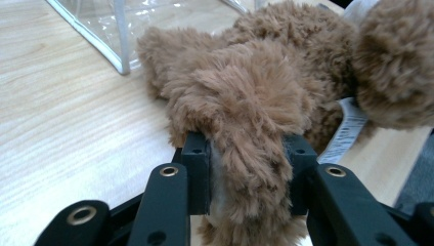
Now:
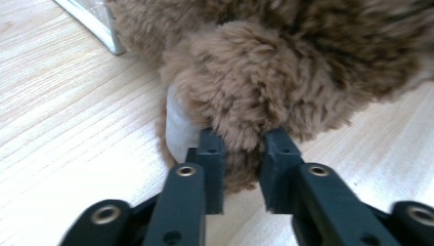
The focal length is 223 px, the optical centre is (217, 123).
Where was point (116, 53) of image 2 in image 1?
[122, 73]
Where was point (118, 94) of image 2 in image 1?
[118, 100]
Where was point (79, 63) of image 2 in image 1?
[92, 76]
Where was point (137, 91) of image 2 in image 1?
[132, 100]
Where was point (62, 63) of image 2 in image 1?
[80, 75]
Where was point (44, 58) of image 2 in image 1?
[67, 71]
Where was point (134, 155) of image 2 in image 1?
[126, 141]
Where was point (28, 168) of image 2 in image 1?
[52, 143]
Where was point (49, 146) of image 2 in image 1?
[68, 130]
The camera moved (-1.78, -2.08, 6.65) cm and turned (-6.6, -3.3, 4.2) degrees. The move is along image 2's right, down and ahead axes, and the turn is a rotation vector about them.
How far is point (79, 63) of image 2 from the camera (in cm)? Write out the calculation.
In image 1: (92, 76)
Lens distortion: small
With the camera's turn undone = (92, 76) rotated by (6.6, 3.3, -4.2) degrees = (101, 59)
Shift in x = 101 - 79 = 22 px
Pixels from centre = 101 - 217 = -116 px
Depth = (focal length * move right - pixels from centre * move ahead) / shift = (223 * (-1.78) - (-116) * 6.65) / 22 = (-396.94 - (-771.4)) / 22 = 374.46 / 22 = 17.0 cm
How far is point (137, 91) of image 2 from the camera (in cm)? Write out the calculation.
In image 1: (132, 100)
Lens distortion: small
With the camera's turn undone = (132, 100) rotated by (6.6, 3.3, -4.2) degrees = (143, 80)
Shift in y = 80 - 91 = -11 px
Pixels from centre = 80 - 123 = -43 px
Depth = (focal length * move down - pixels from centre * move ahead) / shift = (223 * (-2.08) - (-43) * 6.65) / (-11) = (-463.84 - (-285.95)) / (-11) = -177.89 / (-11) = 16.2 cm
